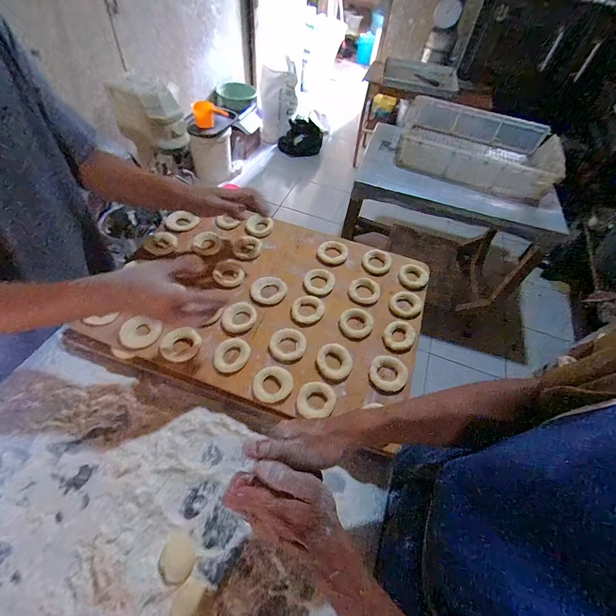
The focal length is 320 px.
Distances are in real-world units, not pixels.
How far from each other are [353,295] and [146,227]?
476 millimetres

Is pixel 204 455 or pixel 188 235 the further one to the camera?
pixel 188 235

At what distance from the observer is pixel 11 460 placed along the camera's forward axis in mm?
457

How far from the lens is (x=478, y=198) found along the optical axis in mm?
1397

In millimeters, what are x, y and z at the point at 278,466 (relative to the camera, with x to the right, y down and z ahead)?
(-29, 157, 317)

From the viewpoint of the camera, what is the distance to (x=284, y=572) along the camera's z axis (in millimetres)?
410

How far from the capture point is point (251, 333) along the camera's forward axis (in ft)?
1.893

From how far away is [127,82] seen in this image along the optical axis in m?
1.637

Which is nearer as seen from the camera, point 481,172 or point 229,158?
point 481,172

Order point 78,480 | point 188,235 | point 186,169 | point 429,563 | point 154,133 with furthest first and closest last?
point 186,169
point 154,133
point 188,235
point 78,480
point 429,563

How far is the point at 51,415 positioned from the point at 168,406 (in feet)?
0.568

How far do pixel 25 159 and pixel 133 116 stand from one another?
4.178ft

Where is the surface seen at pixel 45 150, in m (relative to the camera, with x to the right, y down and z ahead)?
(-0.472, -0.283, 0.573)

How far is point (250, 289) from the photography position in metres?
0.629

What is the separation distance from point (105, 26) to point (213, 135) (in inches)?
33.60

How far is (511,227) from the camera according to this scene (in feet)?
4.528

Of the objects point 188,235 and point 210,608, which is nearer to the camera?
point 210,608

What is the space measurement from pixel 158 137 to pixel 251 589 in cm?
184.1

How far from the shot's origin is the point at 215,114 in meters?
2.309

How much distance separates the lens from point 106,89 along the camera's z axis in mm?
1614

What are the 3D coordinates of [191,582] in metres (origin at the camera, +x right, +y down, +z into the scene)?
(-0.145, 0.342, 0.397)

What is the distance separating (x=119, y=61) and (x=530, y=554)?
229.2 centimetres

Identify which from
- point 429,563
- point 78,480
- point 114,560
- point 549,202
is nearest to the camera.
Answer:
point 429,563
